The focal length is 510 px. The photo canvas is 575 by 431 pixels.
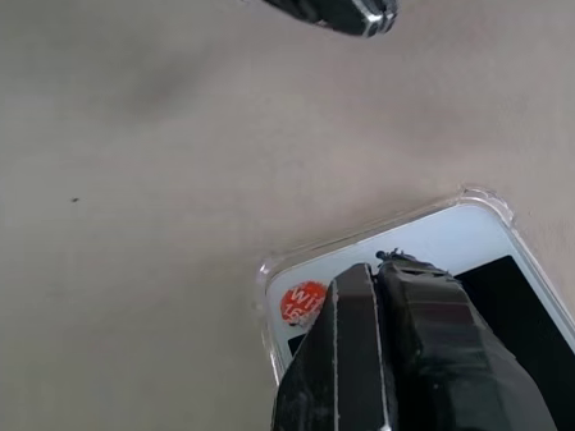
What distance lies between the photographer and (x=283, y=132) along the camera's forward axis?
0.139 meters

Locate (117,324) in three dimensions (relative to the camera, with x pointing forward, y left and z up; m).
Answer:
(0.119, 0.039, -0.025)

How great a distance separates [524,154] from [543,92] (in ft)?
0.069

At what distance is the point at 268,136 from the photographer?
14.0 cm

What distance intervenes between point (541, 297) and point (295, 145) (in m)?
0.072

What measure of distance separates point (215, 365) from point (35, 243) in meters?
0.062

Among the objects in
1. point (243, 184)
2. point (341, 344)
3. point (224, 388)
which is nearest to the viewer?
point (341, 344)

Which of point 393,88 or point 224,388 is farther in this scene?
point 393,88

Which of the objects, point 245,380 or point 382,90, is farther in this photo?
point 382,90

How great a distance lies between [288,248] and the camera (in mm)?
121

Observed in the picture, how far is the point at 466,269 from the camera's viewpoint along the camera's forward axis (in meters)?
0.109

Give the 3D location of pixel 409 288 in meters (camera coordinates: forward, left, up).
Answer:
(0.076, -0.019, -0.011)

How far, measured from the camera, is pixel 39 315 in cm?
12.4

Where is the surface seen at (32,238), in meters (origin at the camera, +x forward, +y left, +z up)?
(0.136, 0.066, -0.006)

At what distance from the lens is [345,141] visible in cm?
13.4

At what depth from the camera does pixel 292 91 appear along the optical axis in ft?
0.477

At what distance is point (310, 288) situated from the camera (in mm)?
113

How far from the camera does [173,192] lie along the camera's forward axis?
0.446 feet

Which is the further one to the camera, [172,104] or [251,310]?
[172,104]

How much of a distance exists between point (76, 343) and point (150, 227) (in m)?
0.033

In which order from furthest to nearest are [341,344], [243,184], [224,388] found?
[243,184] > [224,388] > [341,344]

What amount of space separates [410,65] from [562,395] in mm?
93

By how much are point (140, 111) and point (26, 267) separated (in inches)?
2.10
